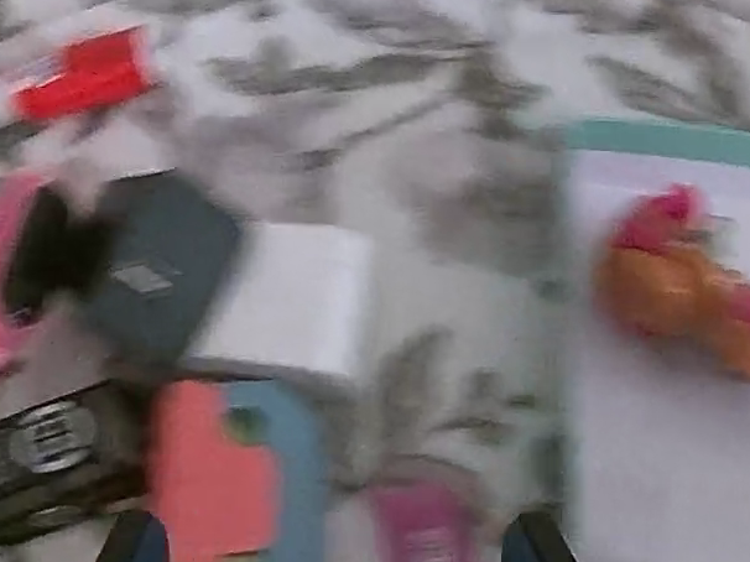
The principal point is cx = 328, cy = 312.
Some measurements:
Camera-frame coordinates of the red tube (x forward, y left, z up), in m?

(0.243, 0.084, 0.088)

